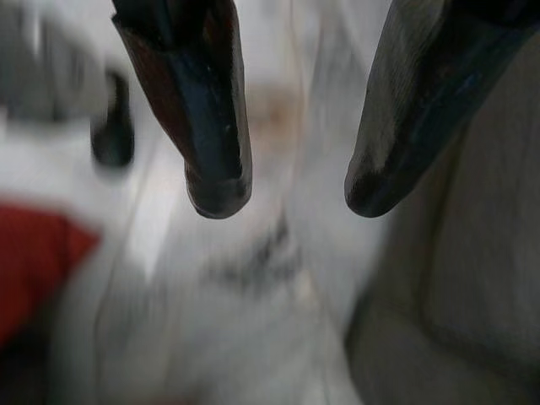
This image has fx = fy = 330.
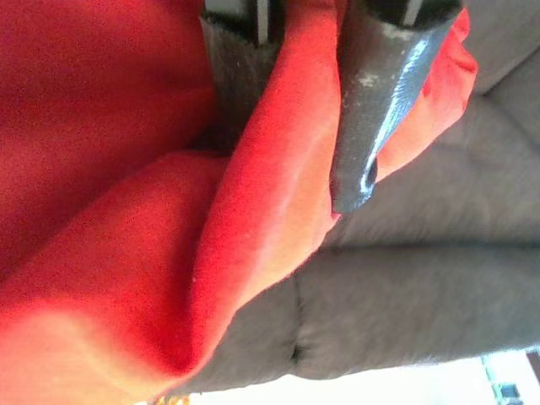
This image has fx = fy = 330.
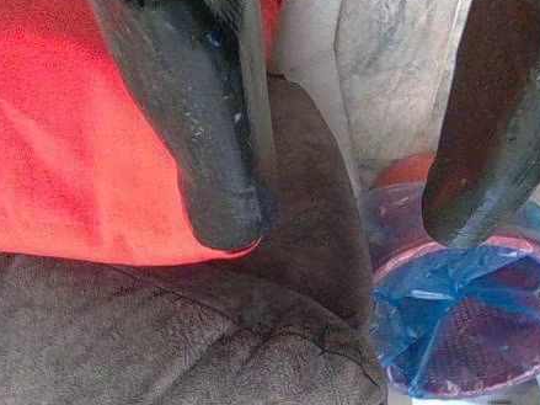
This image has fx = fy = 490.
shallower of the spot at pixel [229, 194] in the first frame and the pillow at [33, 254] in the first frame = The spot at pixel [229, 194] in the first frame.
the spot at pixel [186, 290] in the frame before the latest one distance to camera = 5.6 centimeters.
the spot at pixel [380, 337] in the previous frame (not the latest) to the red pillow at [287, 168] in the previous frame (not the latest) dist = 56.8 centimeters.
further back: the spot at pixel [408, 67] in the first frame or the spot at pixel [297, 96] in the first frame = The spot at pixel [297, 96] in the first frame.
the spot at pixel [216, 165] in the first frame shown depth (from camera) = 6.8 centimeters.
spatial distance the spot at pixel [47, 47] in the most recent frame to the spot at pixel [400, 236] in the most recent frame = 40.0 centimeters.
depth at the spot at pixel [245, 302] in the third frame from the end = 64.9 centimeters.
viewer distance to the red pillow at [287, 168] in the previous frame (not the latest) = 5.4 centimeters.
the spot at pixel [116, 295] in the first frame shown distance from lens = 59.1 centimeters.
